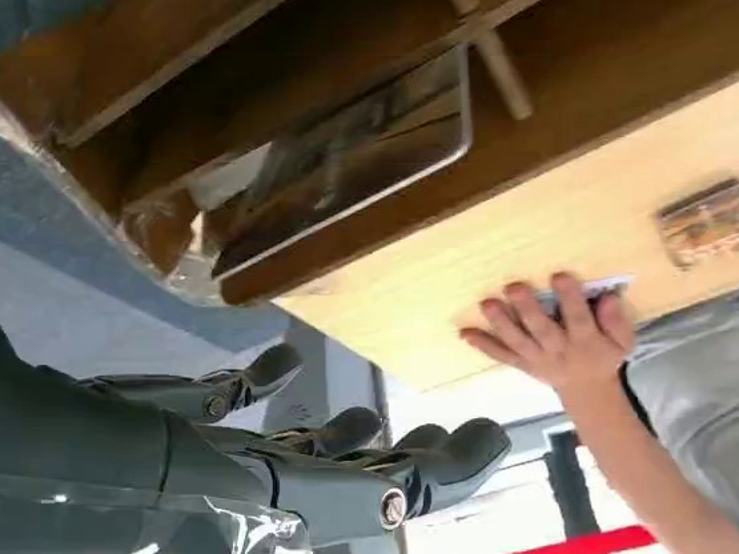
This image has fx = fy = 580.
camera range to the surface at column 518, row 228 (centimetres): 39.5
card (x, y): column 702, row 221
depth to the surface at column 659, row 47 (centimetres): 12.9
